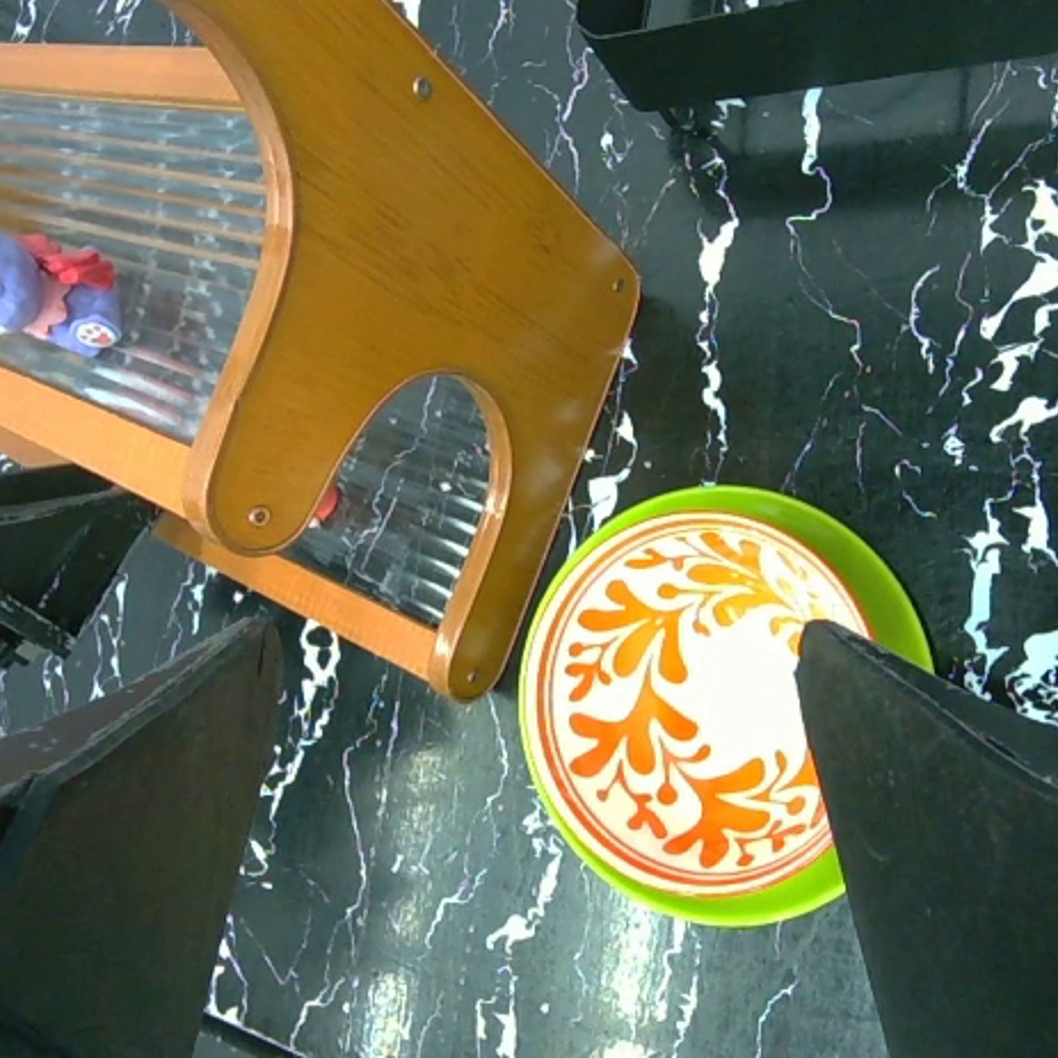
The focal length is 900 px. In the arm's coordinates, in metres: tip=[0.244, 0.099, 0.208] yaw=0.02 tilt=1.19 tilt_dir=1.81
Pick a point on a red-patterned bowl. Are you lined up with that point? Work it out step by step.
Red-patterned bowl: at (709, 704)
Where the gripper would land if lowered vertically: (816, 699)
Offset right in the image ≈ -0.033 m
Offset up in the image ≈ -0.001 m
Image right, in the arm's axes = (cos(yaw), sin(yaw)) = (cos(0.02), sin(0.02)) = (1.000, 0.020)
Image up, in the arm's axes = (-sin(yaw), cos(yaw)) = (-0.020, 1.000)
Move = offset right × image right + offset up × image up = -0.033 × (1.000, 0.020) + (-0.001) × (-0.020, 1.000) = (-0.033, -0.002) m
Goal = tip + move = (0.244, 0.099) + (-0.033, -0.002) = (0.211, 0.097) m
Length of the move = √((-0.033)² + (-0.002)²) = 0.033 m
Lined up (within 0.02 m)? 0.033 ≥ 0.02, so no
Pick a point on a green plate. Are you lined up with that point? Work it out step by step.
Green plate: at (538, 764)
Where the gripper would land if lowered vertically: (816, 699)
Offset right in the image ≈ -0.079 m
Offset up in the image ≈ -0.020 m
Image right, in the arm's axes = (cos(yaw), sin(yaw)) = (cos(0.02), sin(0.02)) = (1.000, 0.020)
Image up, in the arm's axes = (-sin(yaw), cos(yaw)) = (-0.020, 1.000)
Move = offset right × image right + offset up × image up = -0.079 × (1.000, 0.020) + (-0.020) × (-0.020, 1.000) = (-0.079, -0.022) m
Goal = tip + move = (0.244, 0.099) + (-0.079, -0.022) = (0.165, 0.077) m
Length of the move = √((-0.079)² + (-0.022)²) = 0.082 m
Lined up (within 0.02 m)? 0.082 ≥ 0.02, so no
